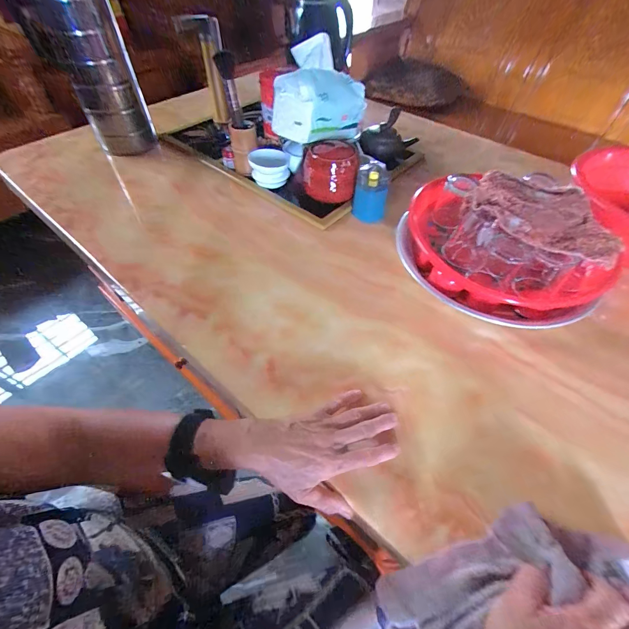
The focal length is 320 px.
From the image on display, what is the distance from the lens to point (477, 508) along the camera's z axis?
0.32m

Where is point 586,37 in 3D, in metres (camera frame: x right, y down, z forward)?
(1.201, -1.227, 1.409)

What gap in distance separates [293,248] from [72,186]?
1.830 feet

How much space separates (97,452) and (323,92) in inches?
24.43

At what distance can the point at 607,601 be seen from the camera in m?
0.25

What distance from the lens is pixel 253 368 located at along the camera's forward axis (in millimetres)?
409

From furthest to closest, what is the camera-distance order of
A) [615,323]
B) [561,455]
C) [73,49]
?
[73,49] > [615,323] > [561,455]

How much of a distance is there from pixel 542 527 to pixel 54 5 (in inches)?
42.31

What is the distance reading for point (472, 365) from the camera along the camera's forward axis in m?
0.42

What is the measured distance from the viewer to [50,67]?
2.225ft

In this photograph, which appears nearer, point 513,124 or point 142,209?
point 142,209

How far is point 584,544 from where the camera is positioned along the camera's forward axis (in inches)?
11.65

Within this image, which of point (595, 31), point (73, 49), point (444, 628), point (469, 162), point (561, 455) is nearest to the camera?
point (444, 628)

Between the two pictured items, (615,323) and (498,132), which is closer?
(615,323)

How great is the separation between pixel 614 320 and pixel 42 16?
112.8 cm

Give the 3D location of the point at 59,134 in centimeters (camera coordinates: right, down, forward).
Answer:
(-64.1, -45.3, 80.1)

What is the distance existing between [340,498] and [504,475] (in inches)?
7.09

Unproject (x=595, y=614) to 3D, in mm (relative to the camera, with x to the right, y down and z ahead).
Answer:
(211, 226, 240)

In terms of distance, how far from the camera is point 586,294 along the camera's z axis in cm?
40.9

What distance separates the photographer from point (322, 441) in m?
0.33

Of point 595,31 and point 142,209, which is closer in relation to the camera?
point 142,209

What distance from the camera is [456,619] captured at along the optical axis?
0.27 meters

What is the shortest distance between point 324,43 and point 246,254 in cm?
42.1
